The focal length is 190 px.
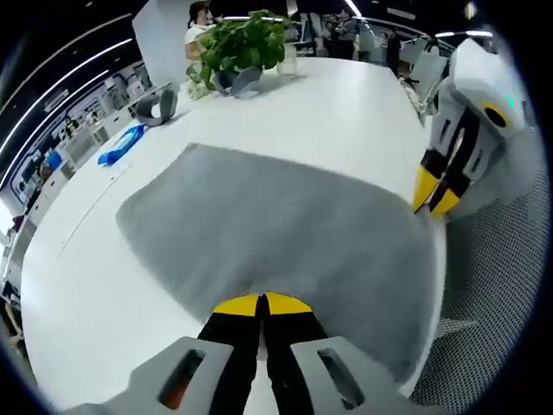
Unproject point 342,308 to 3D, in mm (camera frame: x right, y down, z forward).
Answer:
(49, 74, 115)

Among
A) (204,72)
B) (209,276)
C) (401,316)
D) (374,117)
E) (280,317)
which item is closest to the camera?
(280,317)

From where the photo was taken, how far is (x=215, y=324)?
67 mm

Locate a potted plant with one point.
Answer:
[245, 45]

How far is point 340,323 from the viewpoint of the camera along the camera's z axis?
0.108m

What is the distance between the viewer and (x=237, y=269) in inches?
5.83

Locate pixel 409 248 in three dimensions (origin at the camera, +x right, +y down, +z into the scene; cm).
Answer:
(12.4, 3.7, 13.5)

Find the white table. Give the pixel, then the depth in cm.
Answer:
(346, 110), 33.7 cm

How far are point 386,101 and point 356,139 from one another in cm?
27.9

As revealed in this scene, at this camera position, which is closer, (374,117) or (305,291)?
(305,291)

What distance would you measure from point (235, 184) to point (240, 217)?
5.2 cm

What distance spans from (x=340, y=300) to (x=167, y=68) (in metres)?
3.744

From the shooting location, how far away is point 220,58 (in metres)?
0.422

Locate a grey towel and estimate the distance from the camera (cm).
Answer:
(276, 234), 16.9 cm

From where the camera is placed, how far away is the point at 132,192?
24.8 centimetres

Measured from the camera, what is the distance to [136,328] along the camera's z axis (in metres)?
0.111

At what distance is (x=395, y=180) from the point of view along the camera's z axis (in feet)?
0.651

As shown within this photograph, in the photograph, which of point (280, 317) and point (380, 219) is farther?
point (380, 219)

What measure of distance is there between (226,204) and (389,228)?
0.568 feet

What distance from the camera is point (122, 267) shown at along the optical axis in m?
0.157
